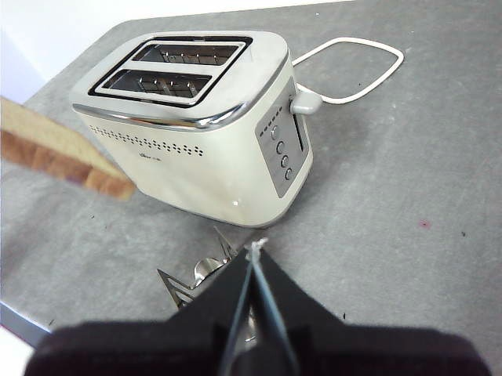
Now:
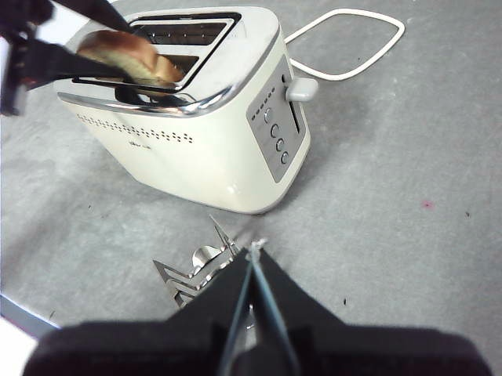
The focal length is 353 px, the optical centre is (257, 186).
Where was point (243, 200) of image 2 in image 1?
[246, 214]
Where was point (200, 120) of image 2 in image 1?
[211, 134]
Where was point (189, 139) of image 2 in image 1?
[199, 151]
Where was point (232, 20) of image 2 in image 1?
[244, 43]
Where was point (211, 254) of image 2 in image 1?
[213, 267]
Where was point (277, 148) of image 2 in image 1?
[282, 164]
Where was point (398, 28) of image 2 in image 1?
[397, 57]
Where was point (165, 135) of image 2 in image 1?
[176, 147]
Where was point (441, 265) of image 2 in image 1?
[438, 282]
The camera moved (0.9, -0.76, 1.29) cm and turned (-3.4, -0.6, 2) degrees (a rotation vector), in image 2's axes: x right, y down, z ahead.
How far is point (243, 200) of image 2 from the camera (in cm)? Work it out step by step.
Same point in image 1: (246, 214)
Lens distortion: small
With the camera's turn undone = (246, 214) rotated by (3.4, 0.6, -2) degrees = (250, 193)
Parallax in x = 250 - 243 = 7 px, too small to triangulate
Depth ~ 38.7 cm
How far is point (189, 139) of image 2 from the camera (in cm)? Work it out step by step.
Same point in image 1: (199, 151)
Lens distortion: small
With the camera's turn undone = (199, 151) rotated by (3.4, 0.6, -2) degrees = (201, 132)
Parallax in x = 201 - 189 = 12 px
Pixels from centre = 201 - 257 = -56 px
Depth = (focal length * move right - pixels from centre * move ahead) / parallax = (353 * 0.9 - (-56) * 1.29) / 12 = (317.7 - (-72.24)) / 12 = 389.94 / 12 = 32.5 cm
